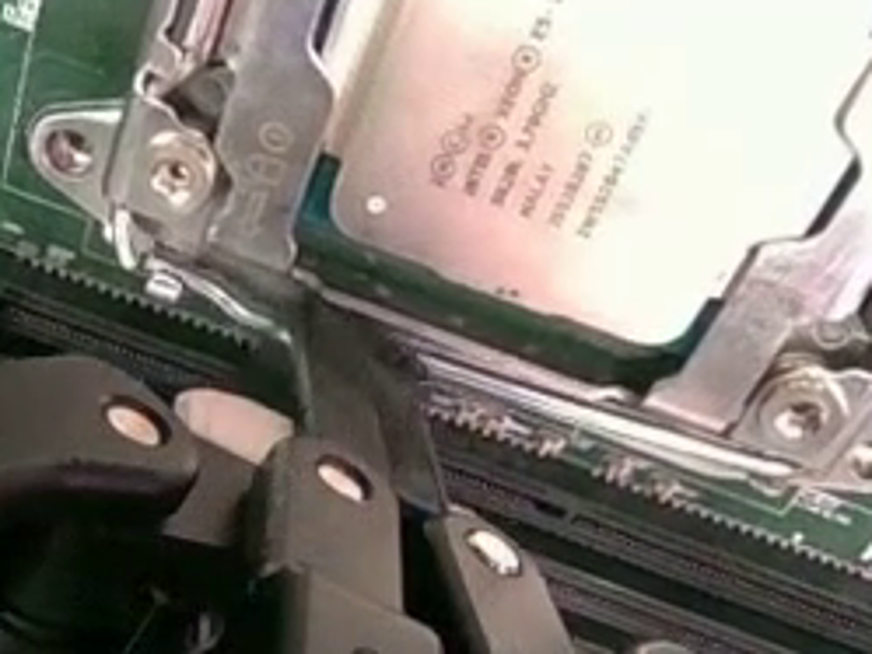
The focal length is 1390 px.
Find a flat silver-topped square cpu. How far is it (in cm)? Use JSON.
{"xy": [635, 75], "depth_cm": 12.6}
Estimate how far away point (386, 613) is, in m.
0.102
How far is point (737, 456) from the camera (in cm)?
15.5
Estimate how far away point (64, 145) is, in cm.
15.3
